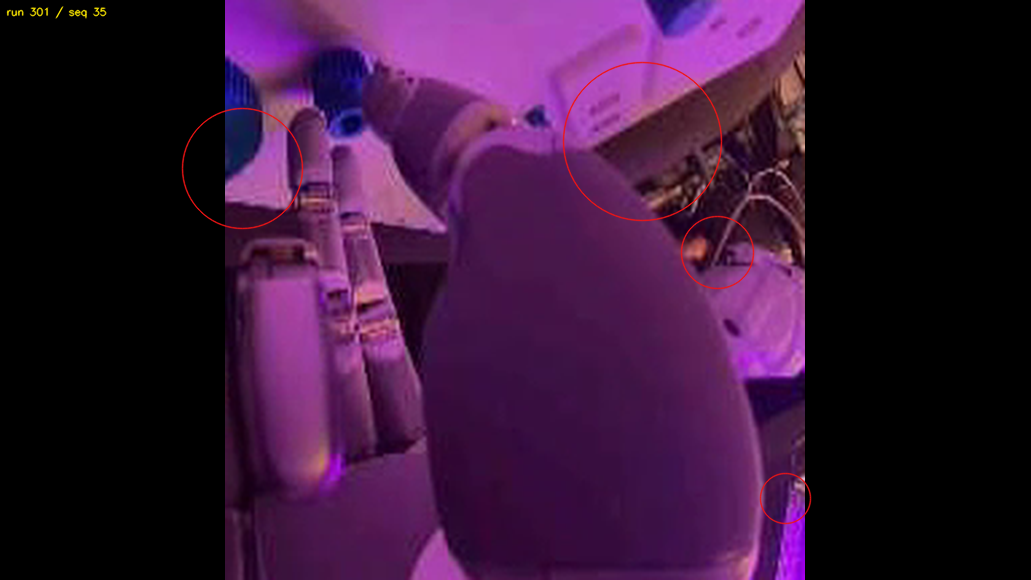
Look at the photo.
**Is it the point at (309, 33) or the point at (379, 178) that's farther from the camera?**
the point at (379, 178)

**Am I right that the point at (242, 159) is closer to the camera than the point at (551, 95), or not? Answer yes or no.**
yes

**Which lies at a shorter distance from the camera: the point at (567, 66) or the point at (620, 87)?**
the point at (567, 66)

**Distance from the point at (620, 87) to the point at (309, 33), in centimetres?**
18.8 cm

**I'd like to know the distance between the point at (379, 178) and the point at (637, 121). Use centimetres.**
24.1 cm

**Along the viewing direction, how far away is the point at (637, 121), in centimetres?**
31.7 cm

